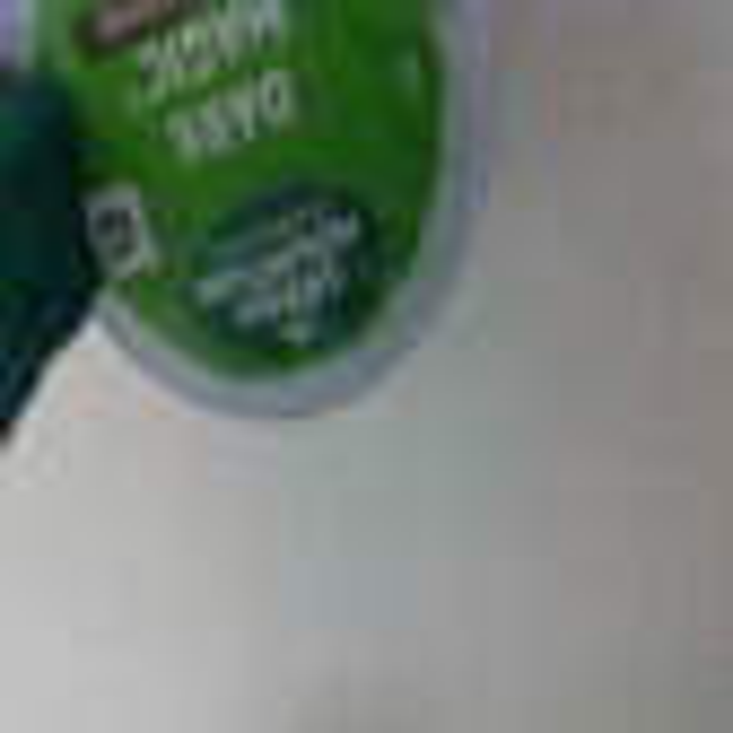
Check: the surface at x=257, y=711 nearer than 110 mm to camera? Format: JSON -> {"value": false}
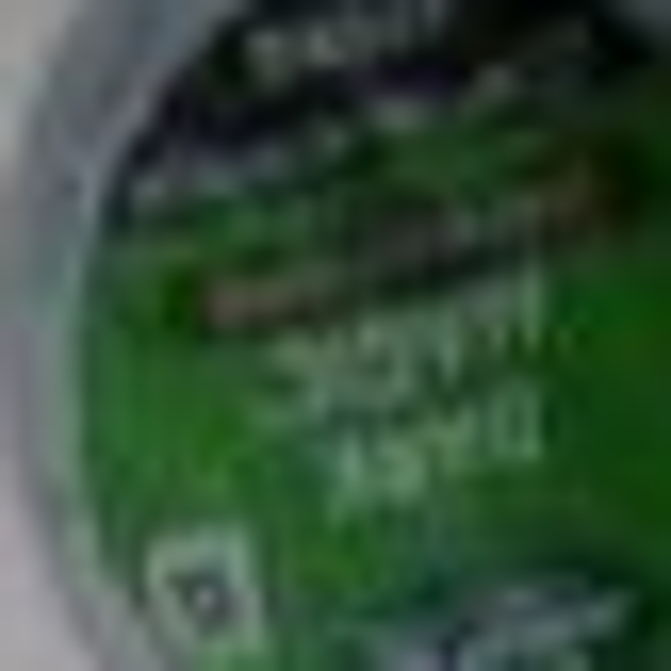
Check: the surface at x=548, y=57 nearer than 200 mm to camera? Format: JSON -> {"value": true}
